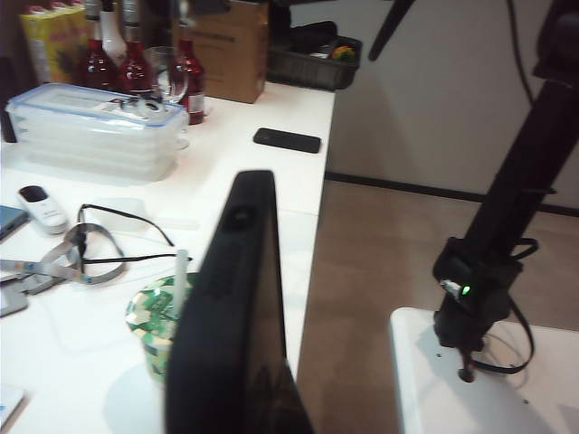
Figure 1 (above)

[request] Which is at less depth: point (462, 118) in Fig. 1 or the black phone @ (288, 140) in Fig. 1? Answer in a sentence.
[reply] From the camera's viewpoint, the closer of point (462, 118) in Fig. 1 and the black phone @ (288, 140) in Fig. 1 is the black phone @ (288, 140) in Fig. 1.
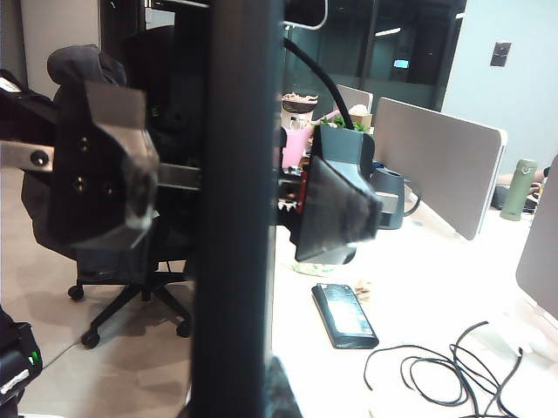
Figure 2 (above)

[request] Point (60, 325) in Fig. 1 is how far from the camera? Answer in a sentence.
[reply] The camera sees point (60, 325) in Fig. 1 at a depth of 481 mm.
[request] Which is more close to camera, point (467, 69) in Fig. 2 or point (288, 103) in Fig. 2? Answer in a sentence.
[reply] For point (467, 69) in Fig. 2 versus point (288, 103) in Fig. 2, closer to the camera is point (288, 103) in Fig. 2.
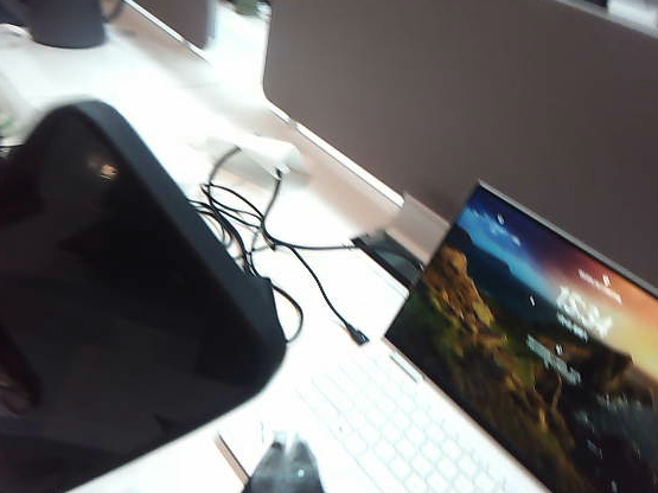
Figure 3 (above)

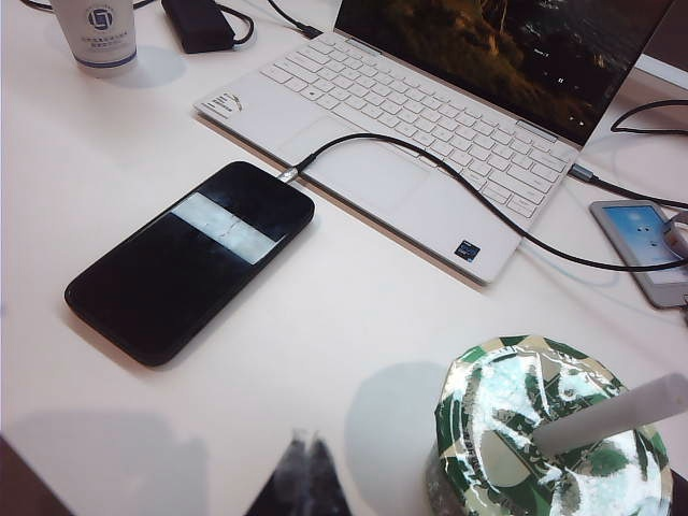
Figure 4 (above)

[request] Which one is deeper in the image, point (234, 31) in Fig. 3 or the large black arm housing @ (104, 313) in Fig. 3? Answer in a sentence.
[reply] Looking at the large black arm housing @ (104, 313) in Fig. 3 and point (234, 31) in Fig. 3, the one further back is point (234, 31) in Fig. 3.
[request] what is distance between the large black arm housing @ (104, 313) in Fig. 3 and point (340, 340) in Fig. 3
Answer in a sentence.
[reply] A straight line from the large black arm housing @ (104, 313) in Fig. 3 to point (340, 340) in Fig. 3 would be 462 mm long.
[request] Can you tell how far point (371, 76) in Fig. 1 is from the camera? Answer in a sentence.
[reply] From the lens, point (371, 76) in Fig. 1 is about 2169 mm away.
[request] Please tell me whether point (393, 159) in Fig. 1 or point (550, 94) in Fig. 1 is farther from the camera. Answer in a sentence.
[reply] Of point (393, 159) in Fig. 1 and point (550, 94) in Fig. 1, the one farther from the camera is point (393, 159) in Fig. 1.
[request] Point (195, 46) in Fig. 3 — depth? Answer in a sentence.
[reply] The depth of point (195, 46) in Fig. 3 is 1241 mm.
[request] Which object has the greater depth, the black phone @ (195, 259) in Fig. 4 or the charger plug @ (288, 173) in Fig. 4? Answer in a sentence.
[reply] When the black phone @ (195, 259) in Fig. 4 and the charger plug @ (288, 173) in Fig. 4 are compared by camera distance, the farther is the charger plug.
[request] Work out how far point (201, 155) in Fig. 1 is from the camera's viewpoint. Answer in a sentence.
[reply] The depth of point (201, 155) in Fig. 1 is 907 mm.
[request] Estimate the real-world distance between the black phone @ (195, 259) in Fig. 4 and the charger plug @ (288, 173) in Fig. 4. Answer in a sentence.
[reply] Measured point to point, the black phone @ (195, 259) in Fig. 4 and the charger plug @ (288, 173) in Fig. 4 are 106 mm apart.
